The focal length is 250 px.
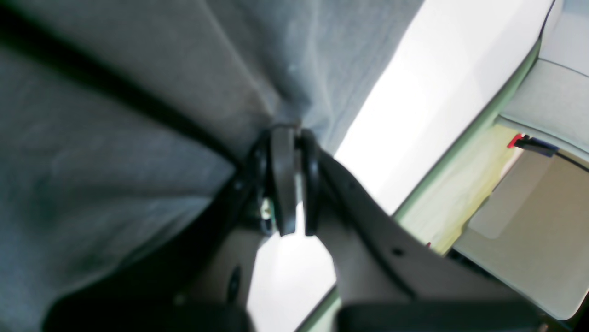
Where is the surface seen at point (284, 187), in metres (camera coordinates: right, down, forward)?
(-0.004, 0.008, 0.095)

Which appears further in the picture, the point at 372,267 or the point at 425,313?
the point at 372,267

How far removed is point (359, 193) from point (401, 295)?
1.30 inches

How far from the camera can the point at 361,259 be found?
0.07 meters

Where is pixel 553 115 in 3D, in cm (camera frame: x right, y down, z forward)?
(34.1, -6.8, 32.7)

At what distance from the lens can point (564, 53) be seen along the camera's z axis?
302 millimetres

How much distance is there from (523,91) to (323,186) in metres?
0.36

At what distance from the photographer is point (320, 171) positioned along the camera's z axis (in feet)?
0.30

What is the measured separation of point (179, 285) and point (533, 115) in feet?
1.49

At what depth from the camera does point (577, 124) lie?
12.29 inches

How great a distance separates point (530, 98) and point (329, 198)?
391 mm

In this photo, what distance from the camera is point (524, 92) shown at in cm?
30.6

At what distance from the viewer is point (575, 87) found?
1.066ft

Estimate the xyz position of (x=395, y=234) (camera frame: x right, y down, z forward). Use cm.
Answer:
(2.5, 1.7, 6.3)

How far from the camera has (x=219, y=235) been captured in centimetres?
6.4

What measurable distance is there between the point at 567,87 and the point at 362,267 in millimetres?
454

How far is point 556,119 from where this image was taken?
12.79 inches

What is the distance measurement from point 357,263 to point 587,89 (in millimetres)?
457

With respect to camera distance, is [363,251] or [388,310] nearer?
[388,310]

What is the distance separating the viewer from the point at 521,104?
1.040 ft
